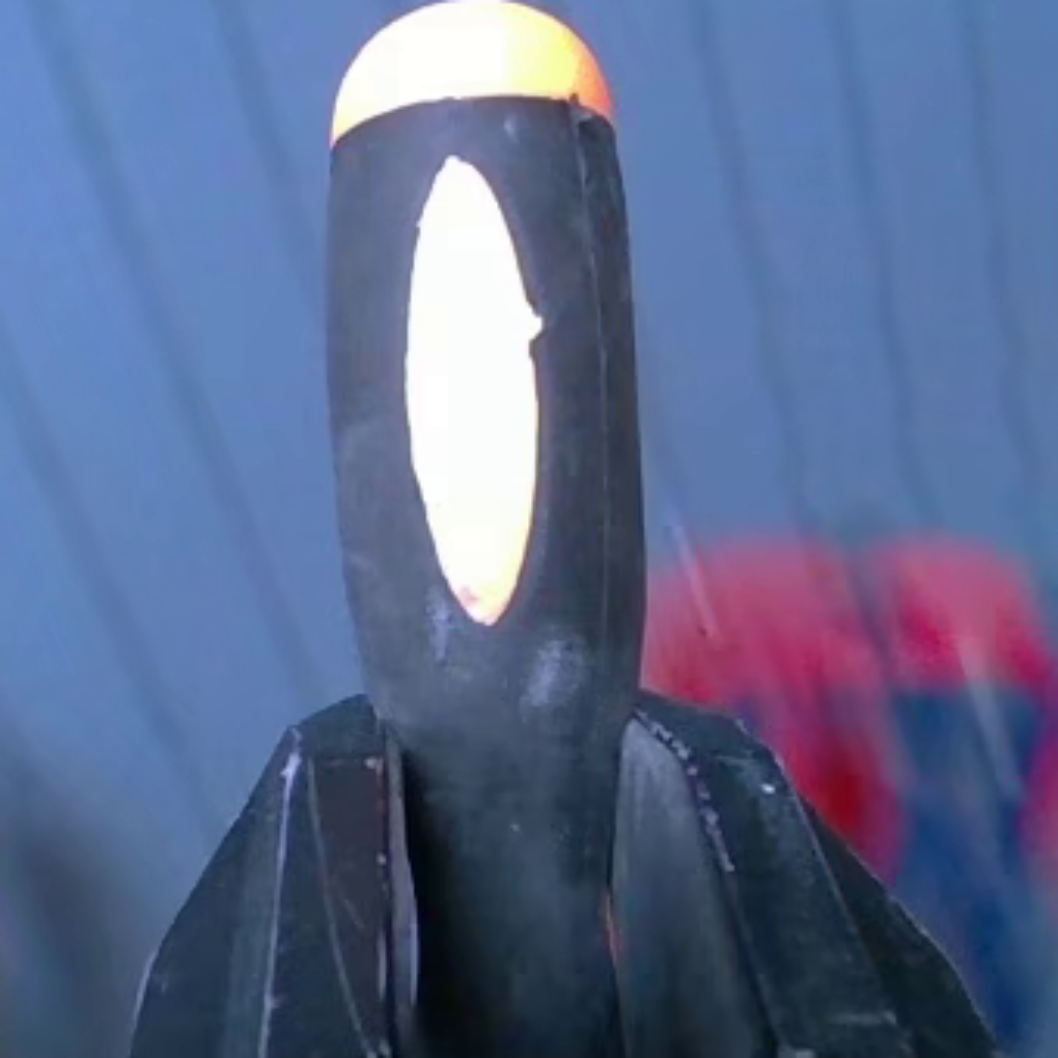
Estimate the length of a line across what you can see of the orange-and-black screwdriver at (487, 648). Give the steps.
True size ≈ 2.1 cm
Endpoints: (361, 654), (638, 641)
Apparent size = √((638 - 361)² + (654 - 641)²) = 277 px
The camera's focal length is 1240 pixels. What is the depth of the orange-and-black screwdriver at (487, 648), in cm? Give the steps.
Distance = focal length · true size / apparent size = 1240 · 2.1 / 277 = 9.4 cm
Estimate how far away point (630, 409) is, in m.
0.092
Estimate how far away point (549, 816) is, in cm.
8.9
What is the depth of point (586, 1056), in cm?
8.9
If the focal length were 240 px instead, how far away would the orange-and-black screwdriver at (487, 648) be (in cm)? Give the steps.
Distance = focal length · true size / apparent size = 240 · 2.1 / 277 = 1.8 cm
